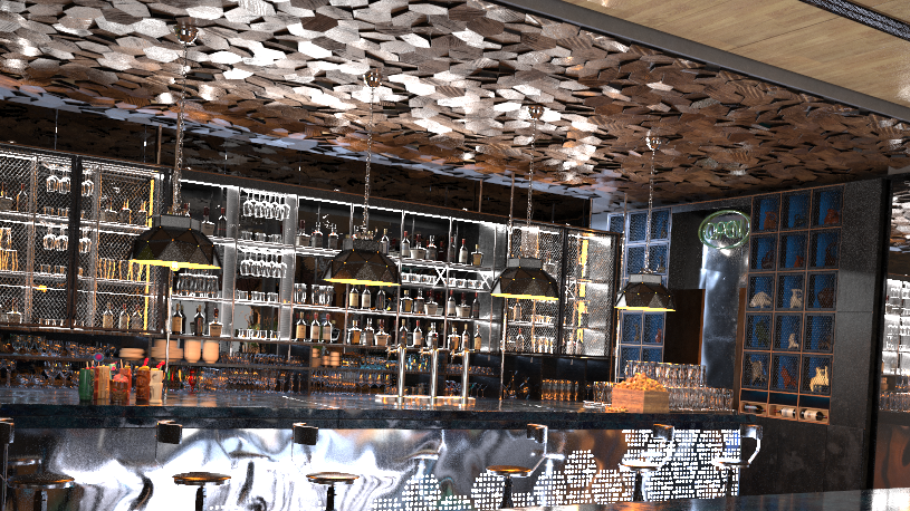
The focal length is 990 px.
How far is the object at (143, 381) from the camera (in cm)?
637.6
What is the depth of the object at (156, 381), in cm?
630.3
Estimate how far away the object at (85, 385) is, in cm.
605.8
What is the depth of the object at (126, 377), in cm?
641.9
